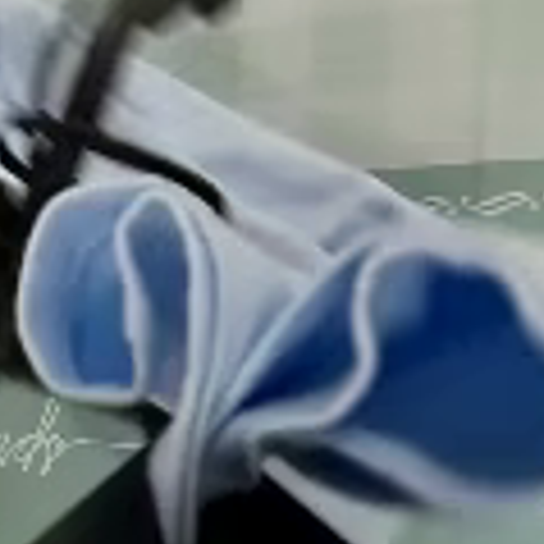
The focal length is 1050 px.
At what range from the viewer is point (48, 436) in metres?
0.534

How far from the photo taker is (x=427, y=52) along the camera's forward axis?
48.3 centimetres

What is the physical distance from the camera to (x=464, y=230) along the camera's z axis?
0.459 metres

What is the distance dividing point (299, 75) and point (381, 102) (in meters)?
0.047

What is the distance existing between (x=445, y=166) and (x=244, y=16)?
13.9 centimetres

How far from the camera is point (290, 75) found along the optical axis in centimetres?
51.4

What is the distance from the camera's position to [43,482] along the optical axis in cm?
53.0

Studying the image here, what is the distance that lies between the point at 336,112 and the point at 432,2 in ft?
0.214

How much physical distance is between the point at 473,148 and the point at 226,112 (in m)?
0.128

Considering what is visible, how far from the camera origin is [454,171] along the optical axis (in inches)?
18.35

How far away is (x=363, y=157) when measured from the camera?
488 mm

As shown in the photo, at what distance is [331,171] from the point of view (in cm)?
49.1

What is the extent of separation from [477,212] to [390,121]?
61 mm

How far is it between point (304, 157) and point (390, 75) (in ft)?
0.179

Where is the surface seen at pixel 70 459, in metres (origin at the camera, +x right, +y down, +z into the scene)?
(-0.102, 0.095, 0.525)

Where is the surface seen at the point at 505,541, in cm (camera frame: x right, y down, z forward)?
(9.2, 10.7, 42.6)

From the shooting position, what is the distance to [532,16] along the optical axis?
1.521 ft

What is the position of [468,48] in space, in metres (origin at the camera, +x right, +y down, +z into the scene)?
(0.087, -0.099, 0.474)
